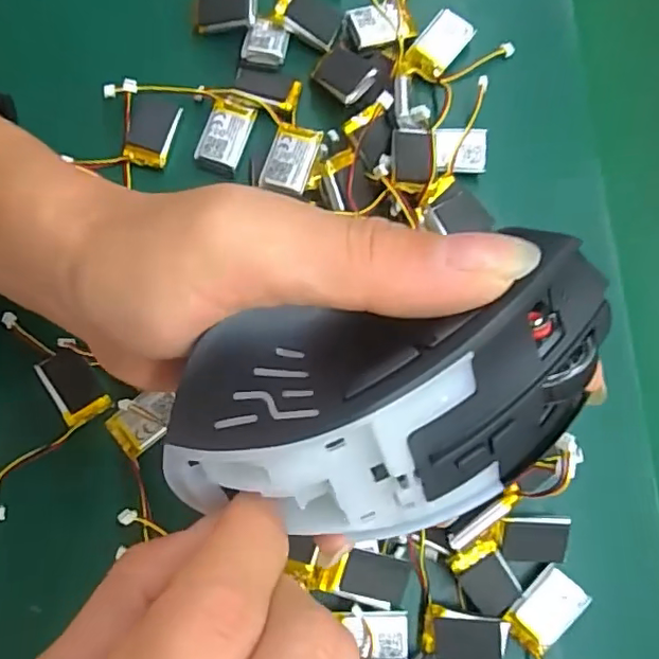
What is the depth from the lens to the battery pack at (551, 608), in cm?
23.9
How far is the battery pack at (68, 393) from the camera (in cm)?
25.5
